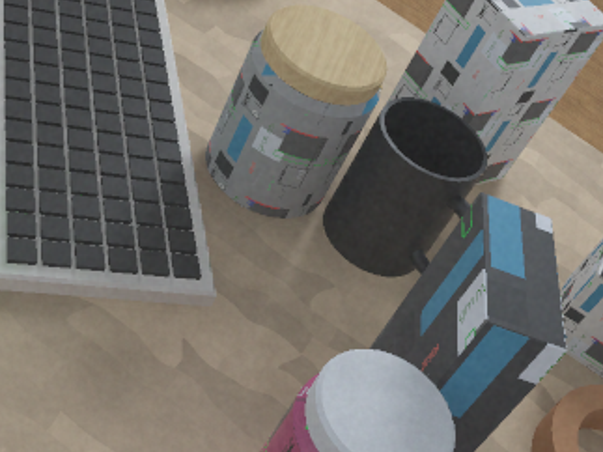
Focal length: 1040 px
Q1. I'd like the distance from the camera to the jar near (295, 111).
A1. Close to 61.9 centimetres.

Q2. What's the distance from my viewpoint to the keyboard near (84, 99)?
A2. It's about 67.2 centimetres away.

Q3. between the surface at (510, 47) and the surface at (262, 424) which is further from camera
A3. I'd go with the surface at (510, 47).

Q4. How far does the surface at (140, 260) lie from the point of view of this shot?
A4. About 60.1 centimetres from the camera.

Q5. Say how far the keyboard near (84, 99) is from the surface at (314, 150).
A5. 15.6 centimetres or so.

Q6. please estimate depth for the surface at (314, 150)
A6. Depth: 64.0 centimetres.

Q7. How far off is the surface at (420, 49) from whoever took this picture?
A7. Looks like 72.6 centimetres.

